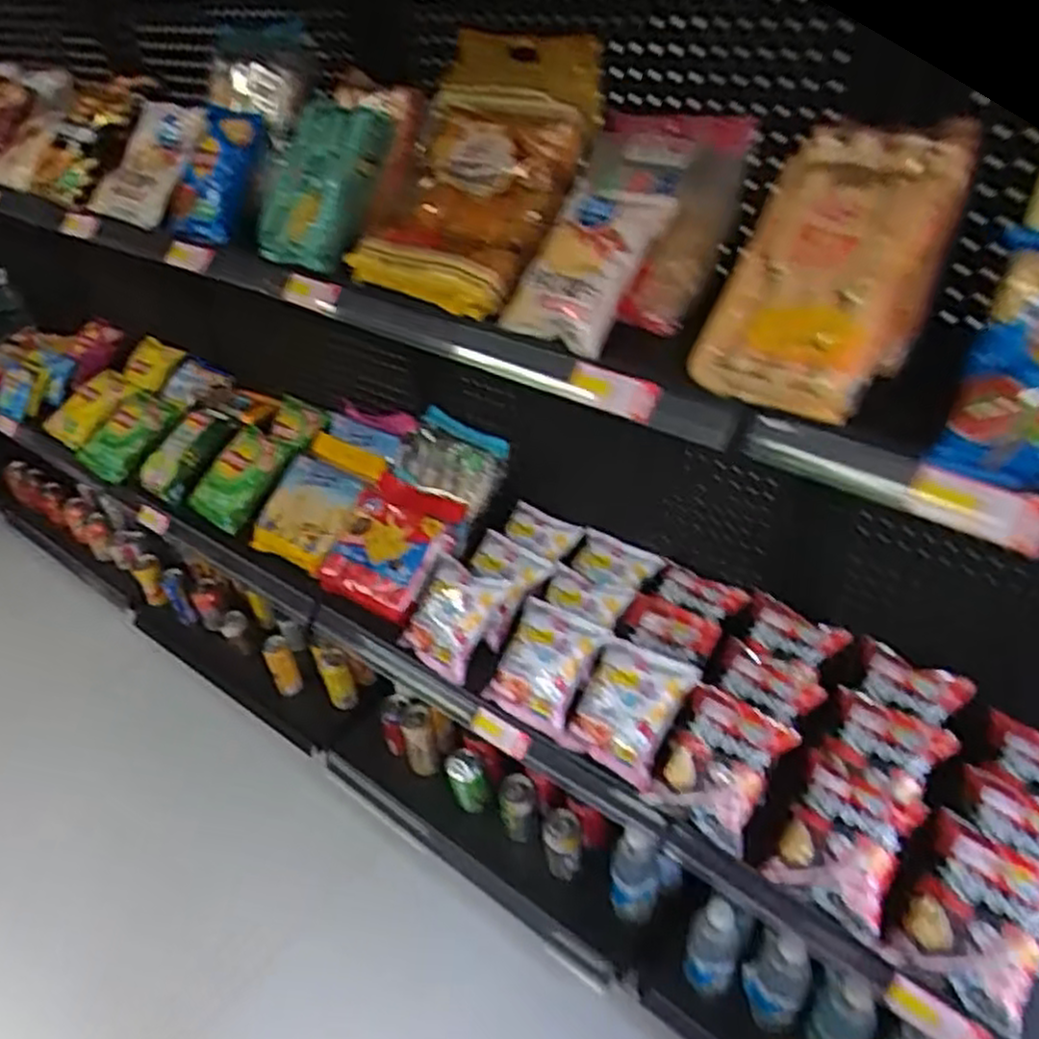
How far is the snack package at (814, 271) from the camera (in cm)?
70.0
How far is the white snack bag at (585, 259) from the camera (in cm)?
84.7
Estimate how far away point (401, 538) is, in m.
1.310
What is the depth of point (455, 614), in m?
1.215
